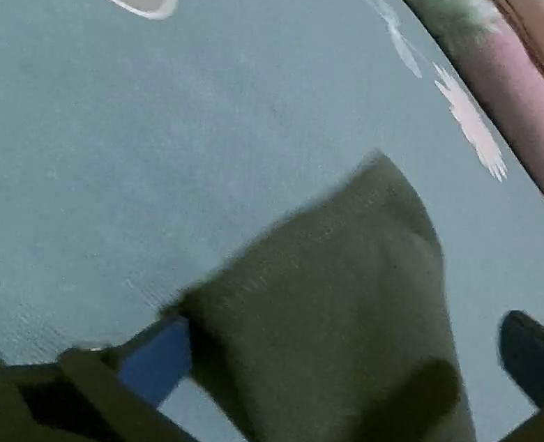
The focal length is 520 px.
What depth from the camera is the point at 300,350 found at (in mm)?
140

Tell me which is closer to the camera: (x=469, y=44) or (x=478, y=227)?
(x=478, y=227)

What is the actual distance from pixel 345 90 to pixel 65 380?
0.883 feet

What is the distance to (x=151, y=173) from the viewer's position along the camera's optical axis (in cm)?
16.9

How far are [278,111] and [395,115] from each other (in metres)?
0.146

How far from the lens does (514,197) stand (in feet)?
1.712

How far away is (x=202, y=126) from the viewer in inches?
7.84

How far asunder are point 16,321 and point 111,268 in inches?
1.35

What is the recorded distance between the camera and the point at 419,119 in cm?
39.6

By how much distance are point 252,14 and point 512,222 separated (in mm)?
331

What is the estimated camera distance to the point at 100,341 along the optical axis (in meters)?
0.128

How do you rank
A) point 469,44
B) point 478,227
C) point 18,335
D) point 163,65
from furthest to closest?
point 469,44 > point 478,227 > point 163,65 > point 18,335

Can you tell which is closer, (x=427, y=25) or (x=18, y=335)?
(x=18, y=335)

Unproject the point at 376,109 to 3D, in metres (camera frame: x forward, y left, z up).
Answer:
(0.340, -0.069, 0.075)

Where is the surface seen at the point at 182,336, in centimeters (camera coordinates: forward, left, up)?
(12.7, 2.3, -2.9)

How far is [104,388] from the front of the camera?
0.084 m

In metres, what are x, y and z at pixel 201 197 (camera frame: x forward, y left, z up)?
(0.181, 0.025, 0.008)

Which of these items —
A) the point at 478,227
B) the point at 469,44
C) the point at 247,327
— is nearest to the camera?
the point at 247,327

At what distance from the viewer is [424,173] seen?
0.348 meters

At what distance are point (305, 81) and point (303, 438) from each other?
203 millimetres

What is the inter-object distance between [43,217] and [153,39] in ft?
0.335

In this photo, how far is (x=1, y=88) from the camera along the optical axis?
137mm

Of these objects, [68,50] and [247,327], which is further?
[68,50]
